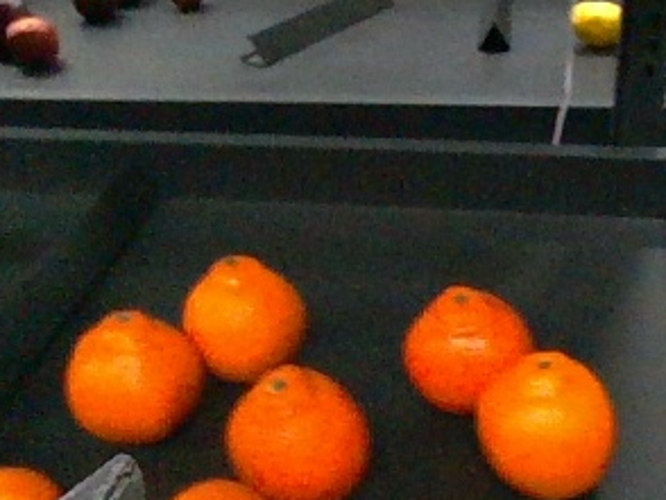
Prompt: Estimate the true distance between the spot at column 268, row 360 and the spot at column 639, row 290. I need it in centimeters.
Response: 34.5

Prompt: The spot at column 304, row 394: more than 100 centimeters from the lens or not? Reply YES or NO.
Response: NO

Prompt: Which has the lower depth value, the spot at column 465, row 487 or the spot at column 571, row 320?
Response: spot at column 465, row 487

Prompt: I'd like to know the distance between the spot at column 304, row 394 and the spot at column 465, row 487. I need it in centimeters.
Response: 13.5

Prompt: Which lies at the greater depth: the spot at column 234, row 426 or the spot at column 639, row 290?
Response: spot at column 639, row 290

